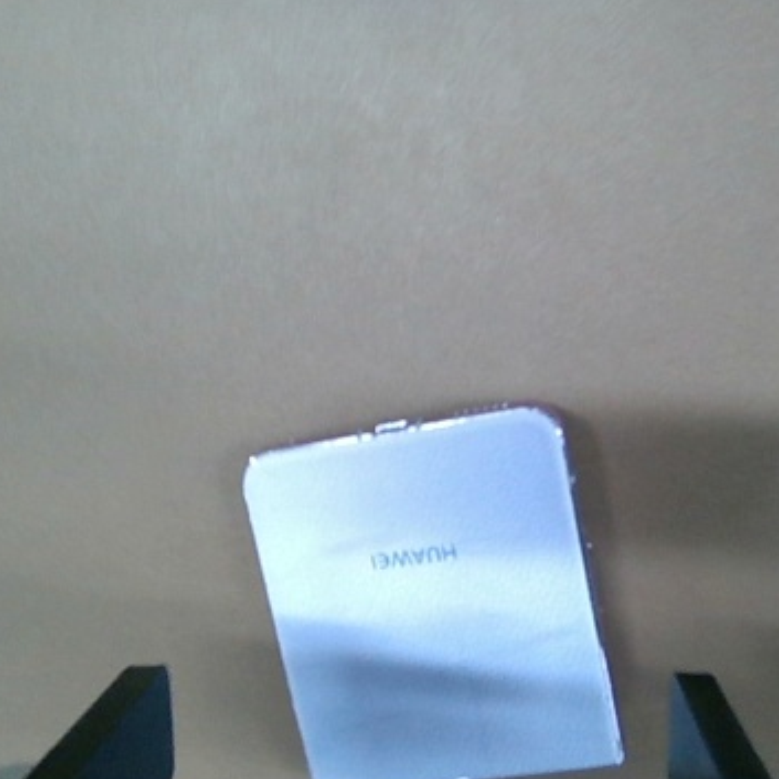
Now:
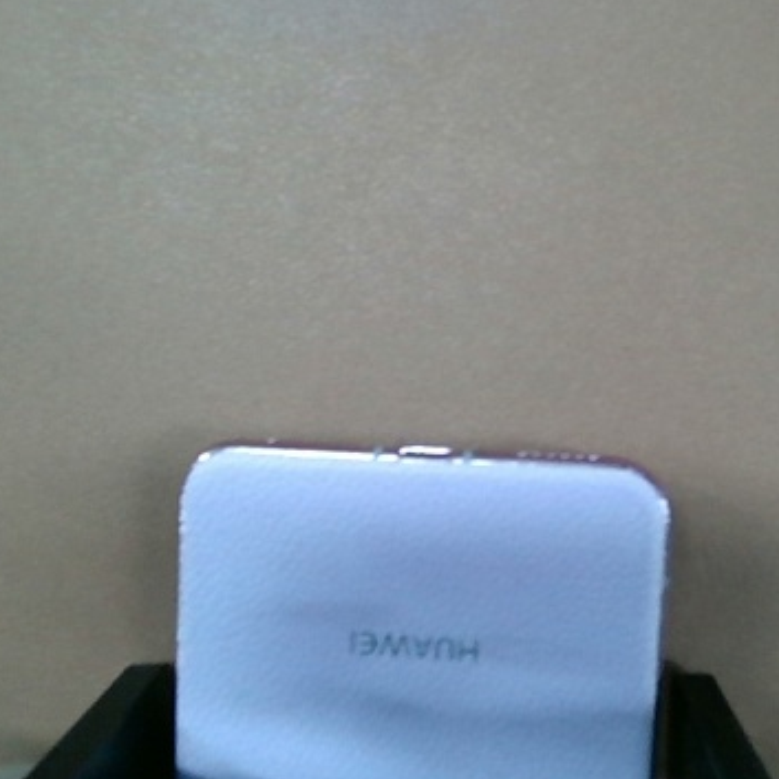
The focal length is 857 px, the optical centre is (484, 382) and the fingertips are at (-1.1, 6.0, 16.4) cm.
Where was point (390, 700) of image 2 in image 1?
[407, 593]
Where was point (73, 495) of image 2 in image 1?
[179, 504]
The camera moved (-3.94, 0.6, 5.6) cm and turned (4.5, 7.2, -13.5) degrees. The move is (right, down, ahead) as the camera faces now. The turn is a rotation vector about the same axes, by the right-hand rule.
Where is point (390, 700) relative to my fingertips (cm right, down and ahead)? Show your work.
Match in image 1: (407, 593)
Lens distortion: small
Without the rotation = (407, 593) rotated by (-4.5, -7.2, 13.5) degrees = (237, 633)
Disparity in x = 237 - 390 = -153 px
Pixels from centre = 237 - 484 = -247 px
Depth = (focal length · move right - pixels from centre · move ahead) / disparity = (857 · (-3.94) - (-247) · 5.6) / (-153) = (-3376.58 - (-1383.2)) / (-153) = -1993.38 / (-153) = 13.0 cm
Right of the camera = (x - centre x) · depth / focal length = (390 - 484) · 13.0 / 857 = -1.4 cm
Down from the camera = (y - centre y) · depth / focal length = (700 - 382) · 13.0 / 857 = 4.8 cm
Offset = (right, down, depth) - fingertips = (-1.4, 4.8, 13.0) - (-1.1, 6.0, 16.4) = (-0.3, -1.2, -3.4) cm
If I closed now, would that point be between the fingertips? maybe
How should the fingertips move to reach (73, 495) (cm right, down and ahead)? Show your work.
Match in image 1: (179, 504)
Lens distortion: small
Without the rotation = (179, 504) rotated by (-4.5, -7.2, 13.5) degrees = (18, 489)
Disparity in x = 18 - 73 = -55 px
Pixels from centre = 18 - 484 = -466 px
Depth = (focal length · move right - pixels from centre · move ahead) / disparity = (857 · (-3.94) - (-466) · 5.6) / (-55) = (-3376.58 - (-2609.6)) / (-55) = -766.98 / (-55) = 13.9 cm
Right of the camera = (x - centre x) · depth / focal length = (73 - 484) · 13.9 / 857 = -6.7 cm
Down from the camera = (y - centre y) · depth / focal length = (495 - 382) · 13.9 / 857 = 1.8 cm
Offset = (right, down, depth) - fingertips = (-6.7, 1.8, 13.9) - (-1.1, 6.0, 16.4) = (-5.6, -4.2, -2.5) cm
If I closed now, would that point be between the fingertips? no
